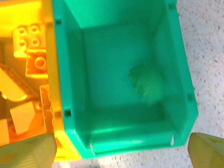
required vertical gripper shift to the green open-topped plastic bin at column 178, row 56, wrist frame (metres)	up 0.028
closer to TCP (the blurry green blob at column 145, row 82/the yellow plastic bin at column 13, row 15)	blurry green blob
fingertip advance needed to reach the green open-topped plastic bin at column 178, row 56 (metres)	0.077
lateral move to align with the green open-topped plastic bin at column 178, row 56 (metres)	right 0.053
